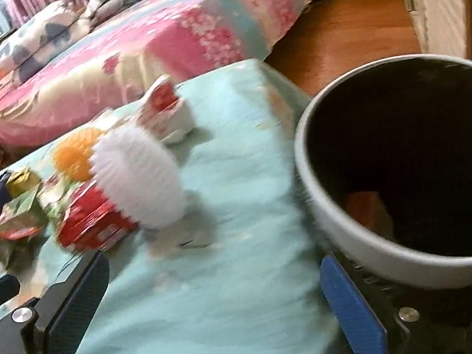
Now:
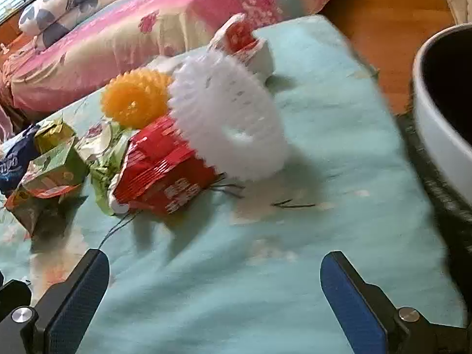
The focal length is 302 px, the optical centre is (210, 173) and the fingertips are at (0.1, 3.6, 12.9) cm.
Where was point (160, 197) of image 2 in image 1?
[93, 241]
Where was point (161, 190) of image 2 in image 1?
[94, 234]
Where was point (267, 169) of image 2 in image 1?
[169, 218]
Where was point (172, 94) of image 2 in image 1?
[94, 163]
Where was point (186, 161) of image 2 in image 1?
[110, 212]
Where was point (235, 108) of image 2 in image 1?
[142, 172]
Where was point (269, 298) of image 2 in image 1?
[166, 317]
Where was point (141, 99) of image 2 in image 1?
[81, 159]
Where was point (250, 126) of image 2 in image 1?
[153, 186]
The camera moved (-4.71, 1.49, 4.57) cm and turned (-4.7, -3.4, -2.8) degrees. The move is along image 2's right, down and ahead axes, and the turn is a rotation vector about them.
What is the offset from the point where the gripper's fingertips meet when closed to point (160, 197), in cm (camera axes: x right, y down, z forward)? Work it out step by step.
In image 1: (93, 241)
Lens distortion: too large to triangulate
Depth ≈ 17.7 cm
Right of the camera = (x − centre x) × depth ÷ focal length = (160 − 210) × 17.7 ÷ 302 = -2.9 cm
Down from the camera = (y − centre y) × depth ÷ focal length = (197 − 173) × 17.7 ÷ 302 = 1.4 cm
From the fingertips = (right, down, depth) − fingertips = (-2.9, 1.4, 17.7) − (0.1, 3.6, 12.9) = (-3.0, -2.2, 4.8) cm
Between the fingers? no
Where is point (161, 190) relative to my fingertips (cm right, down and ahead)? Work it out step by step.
In image 1: (94, 234)
Lens distortion: too large to triangulate
Depth ≈ 17.5 cm
Right of the camera = (x − centre x) × depth ÷ focal length = (161 − 210) × 17.5 ÷ 302 = -2.8 cm
Down from the camera = (y − centre y) × depth ÷ focal length = (190 − 173) × 17.5 ÷ 302 = 1.0 cm
From the fingertips = (right, down, depth) − fingertips = (-2.8, 1.0, 17.5) − (0.1, 3.6, 12.9) = (-2.9, -2.6, 4.6) cm
Between the fingers? no
